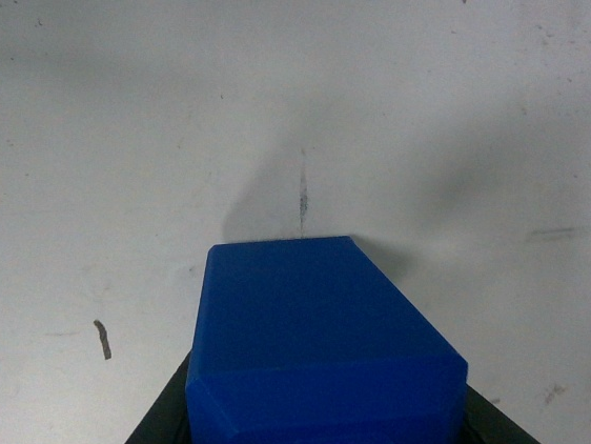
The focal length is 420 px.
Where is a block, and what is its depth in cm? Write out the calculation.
Pixel: (325, 389)
Opposite edges: (188, 370), (466, 370)
Span in pixels = 466 - 188 = 278 px
Real span ≈ 4.4 cm
Distance from the camera = focal length · real span / span in pixels = 420 · 4.4 / 278 = 6.6 cm
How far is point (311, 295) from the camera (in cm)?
9.0
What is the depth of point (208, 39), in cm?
12.2
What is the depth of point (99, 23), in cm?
11.9
